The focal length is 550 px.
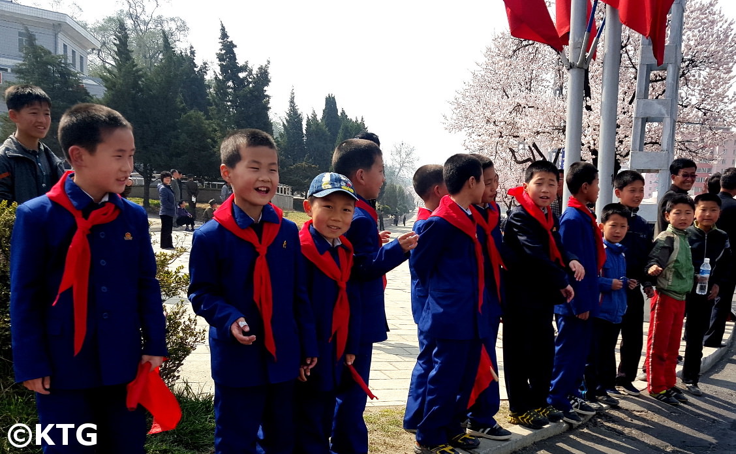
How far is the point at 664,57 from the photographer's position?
855cm

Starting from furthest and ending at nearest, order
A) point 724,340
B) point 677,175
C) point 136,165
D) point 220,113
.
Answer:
point 220,113
point 136,165
point 724,340
point 677,175

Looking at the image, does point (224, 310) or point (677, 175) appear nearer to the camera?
point (224, 310)

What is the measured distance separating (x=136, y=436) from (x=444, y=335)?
5.80 feet

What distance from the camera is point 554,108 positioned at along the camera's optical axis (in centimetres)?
1788

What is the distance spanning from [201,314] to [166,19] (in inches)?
2177

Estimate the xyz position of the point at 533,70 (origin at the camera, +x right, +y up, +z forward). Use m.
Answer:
(5.87, 5.55, 19.52)

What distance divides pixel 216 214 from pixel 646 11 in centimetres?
623

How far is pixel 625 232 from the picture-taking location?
15.3 feet

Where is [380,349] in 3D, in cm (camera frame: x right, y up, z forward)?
(14, -139, 621)

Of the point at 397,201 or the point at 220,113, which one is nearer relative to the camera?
the point at 220,113

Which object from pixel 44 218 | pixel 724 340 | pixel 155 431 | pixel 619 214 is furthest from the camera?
pixel 724 340

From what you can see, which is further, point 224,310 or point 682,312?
point 682,312

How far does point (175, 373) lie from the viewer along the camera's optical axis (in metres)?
3.79

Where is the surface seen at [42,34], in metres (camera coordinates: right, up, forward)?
(-25.43, 15.07, 43.00)

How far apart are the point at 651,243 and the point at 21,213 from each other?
16.0 ft

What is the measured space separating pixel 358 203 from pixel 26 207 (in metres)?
1.63

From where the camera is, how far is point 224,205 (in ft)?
8.52

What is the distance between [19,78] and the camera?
28.0 m

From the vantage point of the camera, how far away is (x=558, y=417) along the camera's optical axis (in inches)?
158

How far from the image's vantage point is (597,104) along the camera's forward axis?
53.8 feet

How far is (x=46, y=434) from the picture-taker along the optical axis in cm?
209

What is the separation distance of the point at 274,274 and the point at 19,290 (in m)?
1.00
